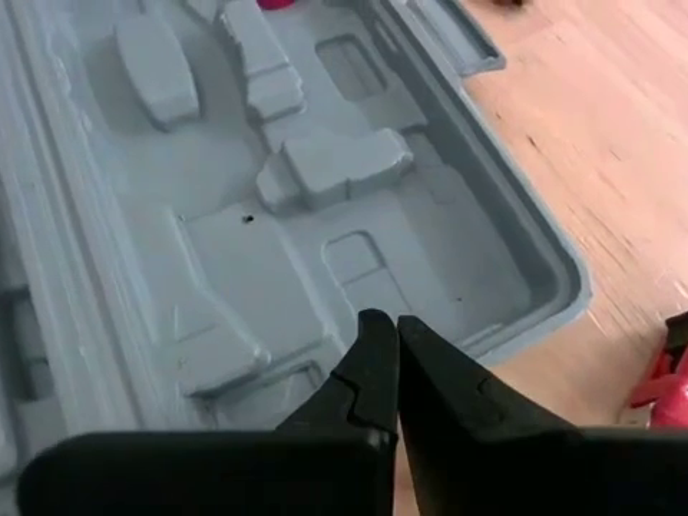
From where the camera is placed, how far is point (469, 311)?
142 millimetres

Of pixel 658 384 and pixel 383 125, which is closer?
pixel 658 384

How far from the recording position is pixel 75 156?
13.9 cm

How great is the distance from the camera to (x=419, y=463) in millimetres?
80

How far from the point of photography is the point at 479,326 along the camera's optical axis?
139 mm

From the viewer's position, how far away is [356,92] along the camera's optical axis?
0.166 metres

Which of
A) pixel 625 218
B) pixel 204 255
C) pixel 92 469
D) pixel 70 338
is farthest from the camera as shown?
pixel 625 218

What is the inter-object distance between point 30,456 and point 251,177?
0.099 metres

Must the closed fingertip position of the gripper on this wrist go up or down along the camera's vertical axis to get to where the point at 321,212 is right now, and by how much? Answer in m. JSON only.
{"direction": "up", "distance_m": 0.033}

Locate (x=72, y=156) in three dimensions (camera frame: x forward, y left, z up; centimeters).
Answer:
(13.9, 8.0, 3.0)

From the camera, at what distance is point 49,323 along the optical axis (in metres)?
0.120

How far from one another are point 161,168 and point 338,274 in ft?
0.225

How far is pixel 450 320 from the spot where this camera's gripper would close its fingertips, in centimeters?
3.8

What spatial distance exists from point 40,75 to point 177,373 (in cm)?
10.8

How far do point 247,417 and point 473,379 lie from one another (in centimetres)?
7.8

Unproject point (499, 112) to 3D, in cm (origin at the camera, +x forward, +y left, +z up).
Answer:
(18.6, -6.3, 5.9)

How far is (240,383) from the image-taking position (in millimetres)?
126

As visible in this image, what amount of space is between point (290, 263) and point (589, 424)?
0.104m

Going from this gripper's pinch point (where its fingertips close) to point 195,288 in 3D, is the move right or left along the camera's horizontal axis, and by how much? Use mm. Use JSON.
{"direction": "left", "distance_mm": 55}

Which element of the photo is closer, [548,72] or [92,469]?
[92,469]

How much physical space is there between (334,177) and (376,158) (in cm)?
1.5

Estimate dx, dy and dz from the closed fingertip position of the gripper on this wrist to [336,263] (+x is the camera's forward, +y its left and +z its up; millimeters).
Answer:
(38, 16, 17)

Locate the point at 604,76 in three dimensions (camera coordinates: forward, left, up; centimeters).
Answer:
(19.6, -11.2, 7.8)

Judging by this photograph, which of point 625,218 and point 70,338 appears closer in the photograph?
point 70,338

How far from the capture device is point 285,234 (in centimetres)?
14.7

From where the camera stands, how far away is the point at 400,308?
143 mm

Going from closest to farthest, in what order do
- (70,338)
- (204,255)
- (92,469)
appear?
(92,469) → (70,338) → (204,255)
